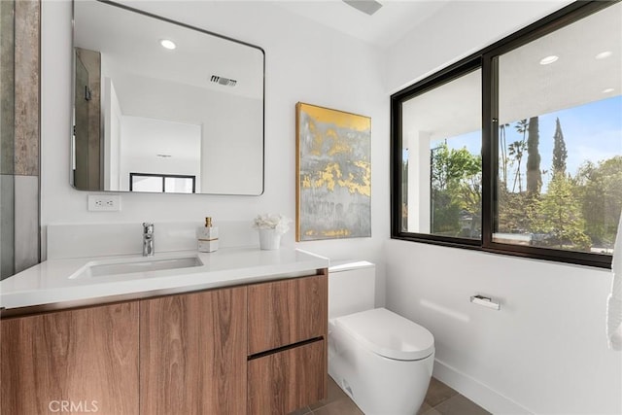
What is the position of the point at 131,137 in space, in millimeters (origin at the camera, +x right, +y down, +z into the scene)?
(-903, -352, 1330)

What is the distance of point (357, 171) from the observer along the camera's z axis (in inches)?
77.7

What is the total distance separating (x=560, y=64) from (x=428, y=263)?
1243 mm

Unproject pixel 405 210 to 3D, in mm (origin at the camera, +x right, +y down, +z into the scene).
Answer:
(755, 23, 2105)

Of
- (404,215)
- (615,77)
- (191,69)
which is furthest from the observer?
(404,215)

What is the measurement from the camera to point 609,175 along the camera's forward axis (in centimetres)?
111

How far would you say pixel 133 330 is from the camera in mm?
892

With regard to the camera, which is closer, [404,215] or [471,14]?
[471,14]

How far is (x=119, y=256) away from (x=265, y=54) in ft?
4.67

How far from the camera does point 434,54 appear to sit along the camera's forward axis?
5.73ft

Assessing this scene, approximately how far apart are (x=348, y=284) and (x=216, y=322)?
930 millimetres

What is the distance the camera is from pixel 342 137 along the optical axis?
75.0 inches

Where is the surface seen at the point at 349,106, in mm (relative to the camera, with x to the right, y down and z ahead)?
(287, -756, 1977)

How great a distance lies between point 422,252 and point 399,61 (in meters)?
1.44

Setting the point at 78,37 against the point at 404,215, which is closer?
the point at 78,37

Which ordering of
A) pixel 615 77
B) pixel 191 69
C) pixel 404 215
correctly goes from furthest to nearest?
pixel 404 215
pixel 191 69
pixel 615 77

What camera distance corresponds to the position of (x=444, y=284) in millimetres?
1657

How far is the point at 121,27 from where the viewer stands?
1.31m

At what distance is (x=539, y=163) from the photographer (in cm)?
132

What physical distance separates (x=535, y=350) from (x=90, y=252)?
2160mm

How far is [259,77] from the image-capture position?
5.37 ft

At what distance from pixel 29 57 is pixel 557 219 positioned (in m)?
2.50
